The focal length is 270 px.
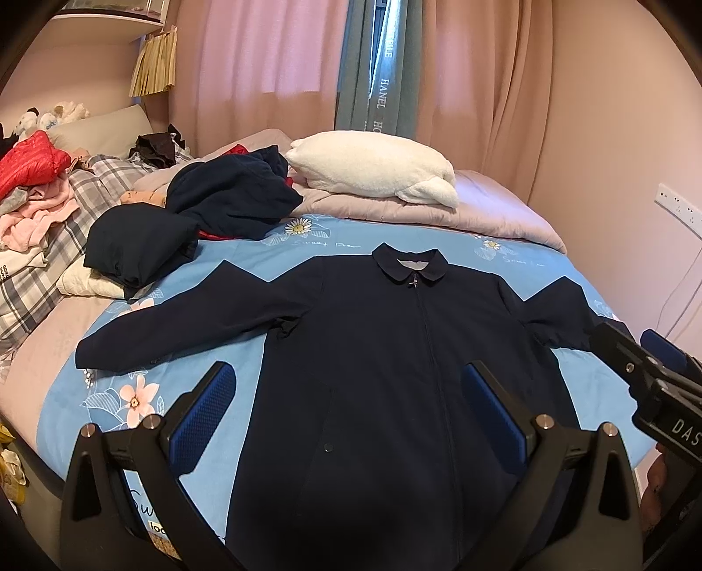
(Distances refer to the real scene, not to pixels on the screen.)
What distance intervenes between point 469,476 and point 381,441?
0.397ft

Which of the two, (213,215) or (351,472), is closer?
(351,472)

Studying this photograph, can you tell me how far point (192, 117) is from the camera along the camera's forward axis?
1.121 metres

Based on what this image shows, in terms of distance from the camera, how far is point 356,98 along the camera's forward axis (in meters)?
1.160

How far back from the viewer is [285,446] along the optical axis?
27.1 cm

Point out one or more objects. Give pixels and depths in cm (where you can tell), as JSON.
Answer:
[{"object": "collar", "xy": [410, 264], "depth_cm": 60.4}, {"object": "mauve quilt", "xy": [496, 220], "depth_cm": 81.6}, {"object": "blue floral sheet", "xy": [110, 387]}, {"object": "red padded jacket", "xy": [31, 163]}]

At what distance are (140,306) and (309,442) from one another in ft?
1.428

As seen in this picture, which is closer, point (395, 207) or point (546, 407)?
point (546, 407)

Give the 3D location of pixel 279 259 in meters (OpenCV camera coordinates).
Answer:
(-0.168, -0.064, 0.605)

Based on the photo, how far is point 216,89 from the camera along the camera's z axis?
1.050 meters

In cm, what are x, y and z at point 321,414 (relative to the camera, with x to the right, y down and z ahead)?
(-3.9, 16.0, 31.2)

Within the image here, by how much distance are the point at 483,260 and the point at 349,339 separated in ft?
1.596

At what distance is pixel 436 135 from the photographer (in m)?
1.282

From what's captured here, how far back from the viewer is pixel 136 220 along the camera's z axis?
1.543 feet

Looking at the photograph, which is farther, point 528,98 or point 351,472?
point 528,98

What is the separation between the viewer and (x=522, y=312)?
482 millimetres

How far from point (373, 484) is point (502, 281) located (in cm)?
50.8

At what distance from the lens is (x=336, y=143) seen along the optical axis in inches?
29.88
